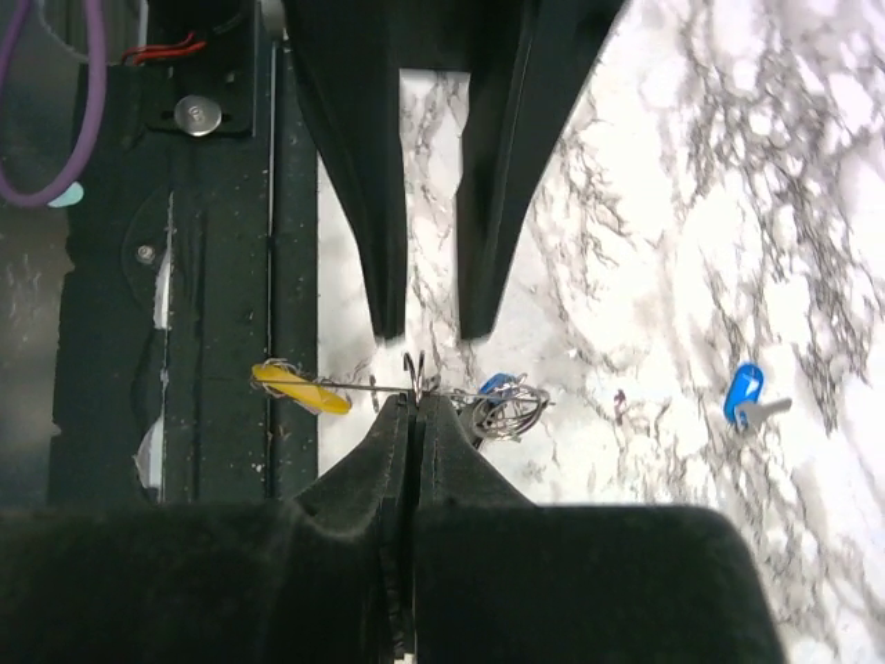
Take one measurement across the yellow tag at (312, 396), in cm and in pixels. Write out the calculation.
Real span ≈ 6.6 cm
Endpoints: (253, 365), (345, 413)
Span in pixels = √((345 − 253)² + (413 − 365)²) = 104 px
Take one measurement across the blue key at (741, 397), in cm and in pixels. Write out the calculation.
Real span ≈ 4.9 cm
Endpoints: (732, 424), (754, 365)
Span in pixels = √((754 − 732)² + (424 − 365)²) = 63 px
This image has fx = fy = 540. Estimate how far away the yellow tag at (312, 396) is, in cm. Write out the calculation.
Depth = focal length × real span / span in pixels = 540 × 6.6 / 104 = 34.3 cm
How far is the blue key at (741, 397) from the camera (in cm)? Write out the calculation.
Depth = focal length × real span / span in pixels = 540 × 4.9 / 63 = 42.0 cm
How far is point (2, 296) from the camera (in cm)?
32.9
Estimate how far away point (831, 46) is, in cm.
47.5
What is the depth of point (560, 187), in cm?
40.6
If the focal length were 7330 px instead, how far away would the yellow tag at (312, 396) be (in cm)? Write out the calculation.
Depth = focal length × real span / span in pixels = 7330 × 6.6 / 104 = 465.2 cm
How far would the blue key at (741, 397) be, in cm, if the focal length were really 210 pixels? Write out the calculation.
Depth = focal length × real span / span in pixels = 210 × 4.9 / 63 = 16.3 cm
